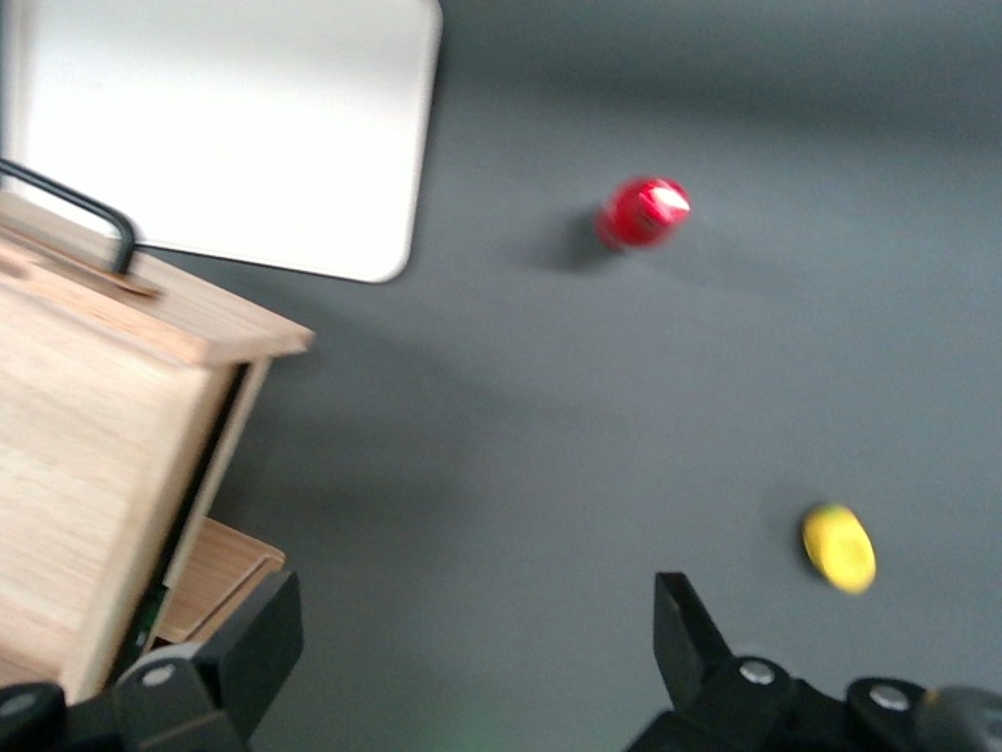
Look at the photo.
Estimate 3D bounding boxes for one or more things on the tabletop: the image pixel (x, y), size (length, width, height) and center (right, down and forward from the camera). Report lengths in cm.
red ball: [644, 212], [4.8, 4.7, 16.7], [10.2, -12.5, 48.7] cm
yellow oval object: [836, 542], [8.3, 5.6, 3.8], [33.2, 17.0, 59.4] cm

